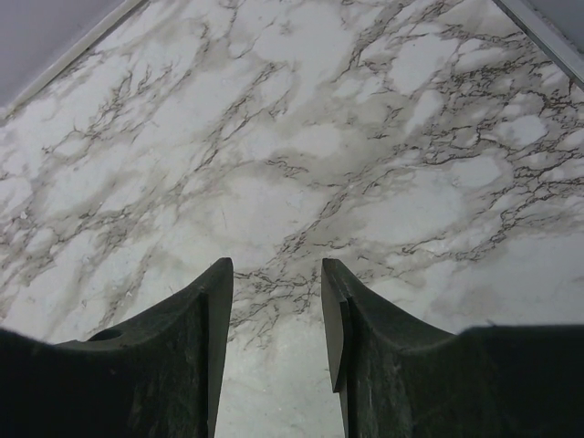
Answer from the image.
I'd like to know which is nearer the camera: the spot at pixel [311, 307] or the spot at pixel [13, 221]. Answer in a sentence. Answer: Of the spot at pixel [311, 307] and the spot at pixel [13, 221], the camera is closer to the spot at pixel [311, 307].
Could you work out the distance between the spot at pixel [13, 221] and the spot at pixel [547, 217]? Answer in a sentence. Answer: The vector from the spot at pixel [13, 221] to the spot at pixel [547, 217] has a length of 53.8 cm.
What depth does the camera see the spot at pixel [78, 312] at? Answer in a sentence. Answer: In camera coordinates, the spot at pixel [78, 312] has a depth of 36.1 cm.
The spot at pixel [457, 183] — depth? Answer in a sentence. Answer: Seen from the camera, the spot at pixel [457, 183] lies at a depth of 26.2 cm.
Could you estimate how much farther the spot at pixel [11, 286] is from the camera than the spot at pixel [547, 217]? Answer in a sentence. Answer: Compared with the spot at pixel [547, 217], the spot at pixel [11, 286] is farther from the lens by 16.4 cm.
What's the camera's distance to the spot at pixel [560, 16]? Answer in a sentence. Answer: Relative to the camera, the spot at pixel [560, 16] sits at a depth of 26.1 cm.
